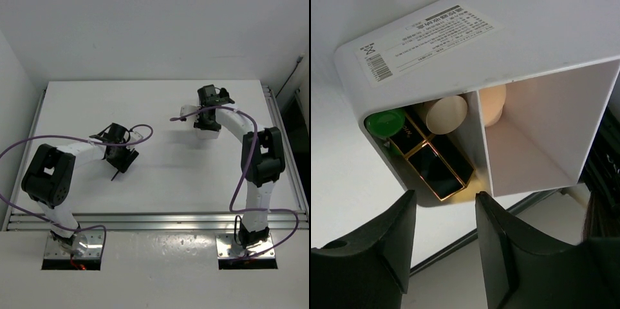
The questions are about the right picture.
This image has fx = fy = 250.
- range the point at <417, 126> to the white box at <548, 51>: 78 millimeters
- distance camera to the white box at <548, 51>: 104 millimeters
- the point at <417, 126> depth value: 145 millimeters
